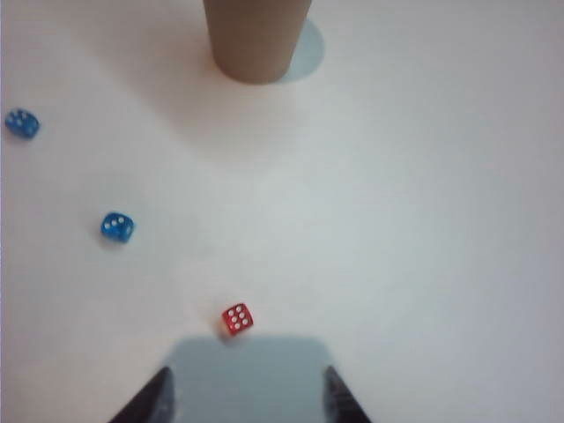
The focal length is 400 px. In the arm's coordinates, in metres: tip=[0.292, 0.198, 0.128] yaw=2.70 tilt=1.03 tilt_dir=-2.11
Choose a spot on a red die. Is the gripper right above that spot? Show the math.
Red die: at (235, 319)
Going straight down, the gripper lands at: (230, 389)
Error right in the picture: about -0.001 m
Error up in the picture: about 0.028 m
Picture right, in the arm's axes = (cos(yaw), sin(yaw)) = (cos(2.70), sin(2.70)) = (-0.904, 0.427)
Picture up, in the arm's axes = (-sin(yaw), cos(yaw)) = (-0.427, -0.904)
Move = error right * picture right + error up * picture up = -0.001 * (-0.904, 0.427) + 0.028 * (-0.427, -0.904) = (-0.011, -0.026) m
New position = tip + move = (0.292, 0.198) + (-0.011, -0.026) = (0.281, 0.172) m
Distance to move = sqrt((-0.011)^2 + (-0.026)^2) = 0.028 m
Lined up (within 0.02 m)? 0.028 >= 0.02, so no
